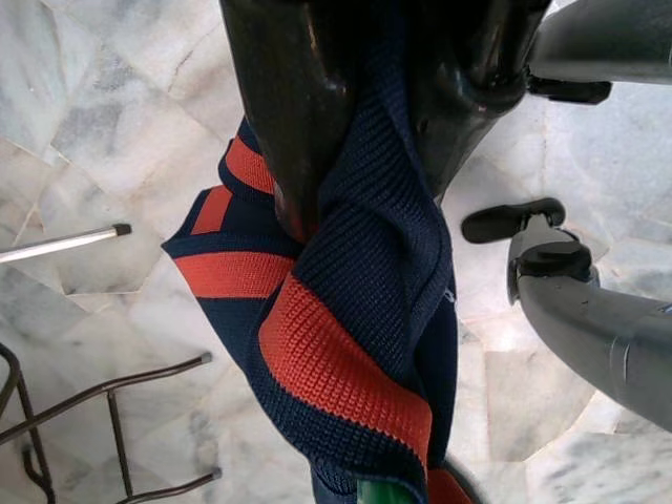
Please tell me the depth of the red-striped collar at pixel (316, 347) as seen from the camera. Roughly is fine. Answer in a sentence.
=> I'd say 6 centimeters.
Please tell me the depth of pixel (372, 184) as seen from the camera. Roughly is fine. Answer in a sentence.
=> I'd say 6 centimeters.
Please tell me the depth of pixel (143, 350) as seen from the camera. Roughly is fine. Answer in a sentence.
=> I'd say 105 centimeters.
